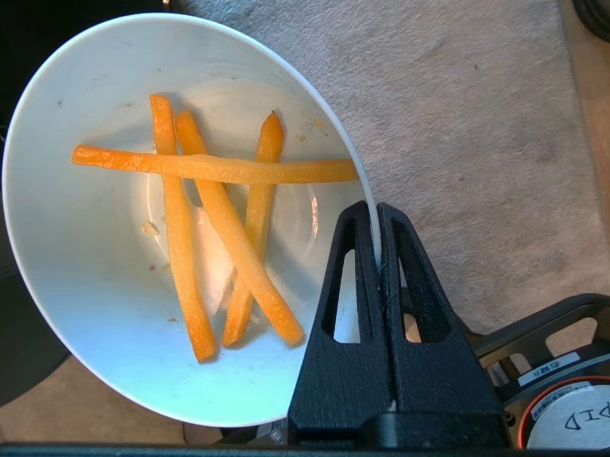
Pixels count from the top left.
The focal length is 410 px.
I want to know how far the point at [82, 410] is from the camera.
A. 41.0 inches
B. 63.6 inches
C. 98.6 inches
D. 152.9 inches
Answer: A
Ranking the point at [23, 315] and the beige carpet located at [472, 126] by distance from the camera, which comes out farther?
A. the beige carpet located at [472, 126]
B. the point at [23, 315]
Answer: A
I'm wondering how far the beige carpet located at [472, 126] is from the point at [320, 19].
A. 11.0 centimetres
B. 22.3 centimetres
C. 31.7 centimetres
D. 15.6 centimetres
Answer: C
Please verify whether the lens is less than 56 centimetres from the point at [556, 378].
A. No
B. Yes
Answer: B
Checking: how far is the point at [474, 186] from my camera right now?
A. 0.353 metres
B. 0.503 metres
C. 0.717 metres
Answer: C
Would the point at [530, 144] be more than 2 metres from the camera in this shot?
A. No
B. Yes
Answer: A
